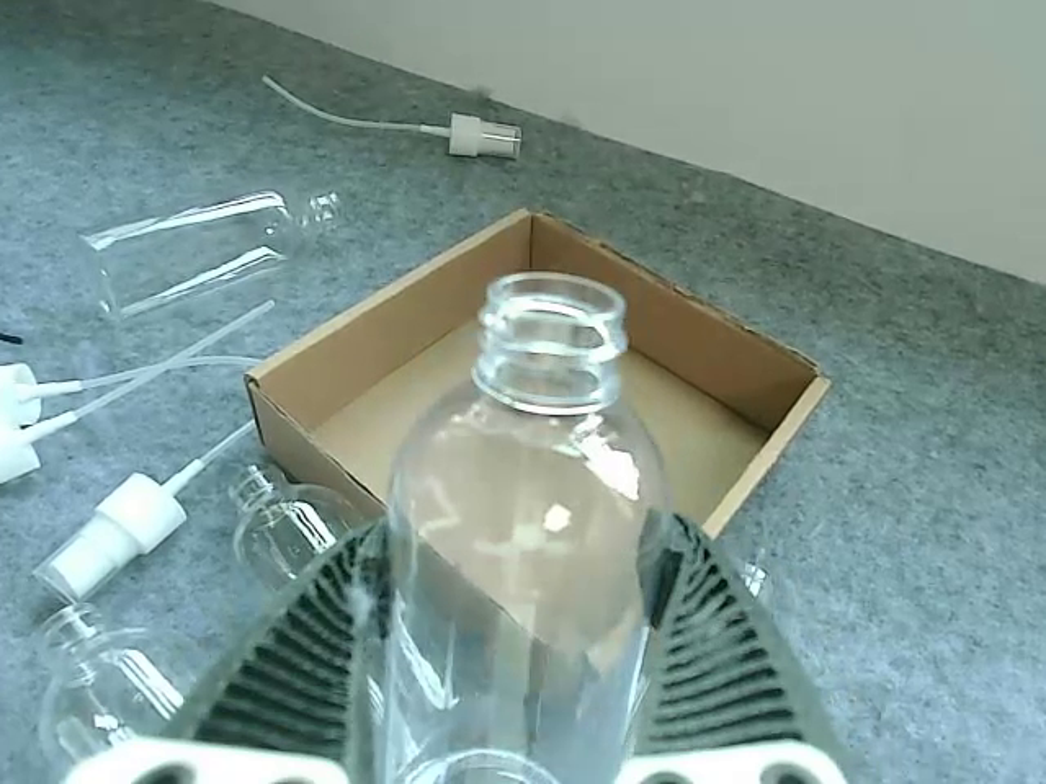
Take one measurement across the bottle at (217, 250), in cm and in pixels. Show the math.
Physical span ~ 3.5 cm
Endpoints: (208, 207), (226, 285)
Span in pixels = sqrt((226 - 208)**2 + (285 - 207)**2) = 80 px
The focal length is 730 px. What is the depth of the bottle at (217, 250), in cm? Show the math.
Distance = focal length * physical span / span in pixels = 730 * 3.5 / 80 = 31.9 cm
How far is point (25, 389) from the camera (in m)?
0.27
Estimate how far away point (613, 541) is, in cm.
11.0
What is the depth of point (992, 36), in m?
0.36
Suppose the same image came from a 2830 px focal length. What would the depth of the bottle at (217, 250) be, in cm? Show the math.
Distance = focal length * physical span / span in pixels = 2830 * 3.5 / 80 = 123.8 cm
